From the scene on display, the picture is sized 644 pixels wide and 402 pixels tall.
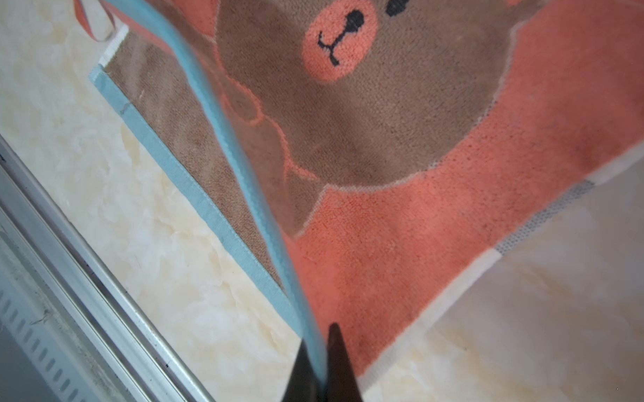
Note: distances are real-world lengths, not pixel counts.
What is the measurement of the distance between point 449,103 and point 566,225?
81 millimetres

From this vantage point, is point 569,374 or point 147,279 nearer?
point 569,374

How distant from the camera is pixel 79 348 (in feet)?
0.656

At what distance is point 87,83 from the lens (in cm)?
17.5

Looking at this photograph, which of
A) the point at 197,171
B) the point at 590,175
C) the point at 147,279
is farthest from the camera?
the point at 147,279

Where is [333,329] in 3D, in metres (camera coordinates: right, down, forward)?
(0.004, 0.046, 0.089)

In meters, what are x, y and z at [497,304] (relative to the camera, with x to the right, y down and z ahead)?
(0.095, 0.052, 0.128)

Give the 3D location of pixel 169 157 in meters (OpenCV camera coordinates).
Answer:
(-0.106, -0.028, 0.163)

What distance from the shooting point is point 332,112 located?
129 millimetres

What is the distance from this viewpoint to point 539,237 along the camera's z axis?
0.121 metres

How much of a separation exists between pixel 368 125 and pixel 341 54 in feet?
0.125

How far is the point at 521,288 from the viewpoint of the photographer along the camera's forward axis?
125mm

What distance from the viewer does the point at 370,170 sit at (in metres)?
0.128

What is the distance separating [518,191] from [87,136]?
286 millimetres

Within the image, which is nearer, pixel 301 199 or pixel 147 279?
pixel 301 199

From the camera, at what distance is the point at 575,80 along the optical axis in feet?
0.342

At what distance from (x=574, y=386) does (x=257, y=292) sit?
0.599ft

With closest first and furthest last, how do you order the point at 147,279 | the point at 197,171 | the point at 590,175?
1. the point at 590,175
2. the point at 197,171
3. the point at 147,279

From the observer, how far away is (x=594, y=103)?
0.340 feet

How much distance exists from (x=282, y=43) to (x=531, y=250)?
0.550 feet

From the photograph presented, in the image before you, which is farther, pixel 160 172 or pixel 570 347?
pixel 160 172

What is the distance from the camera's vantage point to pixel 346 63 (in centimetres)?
12.5

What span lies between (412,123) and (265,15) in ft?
0.321
